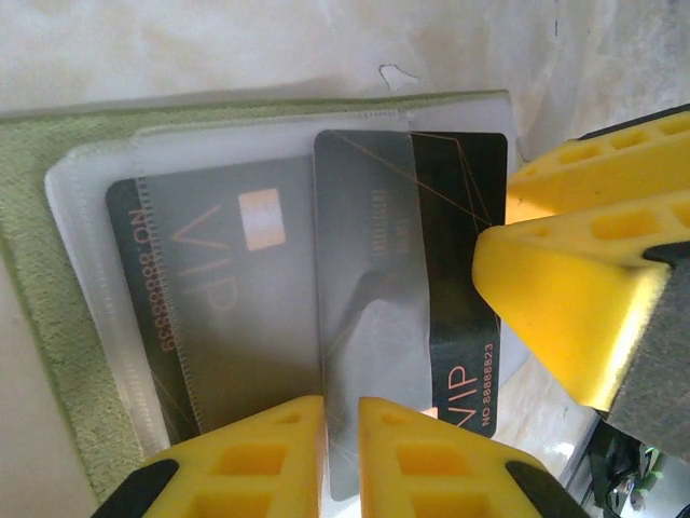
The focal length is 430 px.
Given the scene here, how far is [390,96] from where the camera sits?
0.386 feet

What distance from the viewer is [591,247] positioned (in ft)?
0.249

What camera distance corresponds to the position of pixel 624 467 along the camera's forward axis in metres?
0.277

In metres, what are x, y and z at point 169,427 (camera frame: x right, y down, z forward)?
(-0.030, 0.030, 0.075)

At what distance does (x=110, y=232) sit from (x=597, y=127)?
245mm

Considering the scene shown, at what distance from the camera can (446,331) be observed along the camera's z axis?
105mm

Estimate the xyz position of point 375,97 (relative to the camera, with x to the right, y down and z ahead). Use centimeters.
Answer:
(1.0, -4.4, 11.4)

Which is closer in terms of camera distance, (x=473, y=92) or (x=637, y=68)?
(x=473, y=92)

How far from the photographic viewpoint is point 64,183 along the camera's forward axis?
64 mm

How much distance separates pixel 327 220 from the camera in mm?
90

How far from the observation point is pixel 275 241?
0.273 ft

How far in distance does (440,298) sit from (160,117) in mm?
73

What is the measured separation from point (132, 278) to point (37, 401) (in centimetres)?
2.6

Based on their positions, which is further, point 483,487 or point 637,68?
point 637,68

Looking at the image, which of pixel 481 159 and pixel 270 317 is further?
pixel 481 159

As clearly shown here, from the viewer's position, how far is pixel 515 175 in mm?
120

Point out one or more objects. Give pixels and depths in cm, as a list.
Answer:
- grey translucent card (367, 303): 9.6 cm
- card holder (92, 205): 6.4 cm
- black VIP card (458, 183): 10.3 cm

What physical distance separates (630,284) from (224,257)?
0.224ft
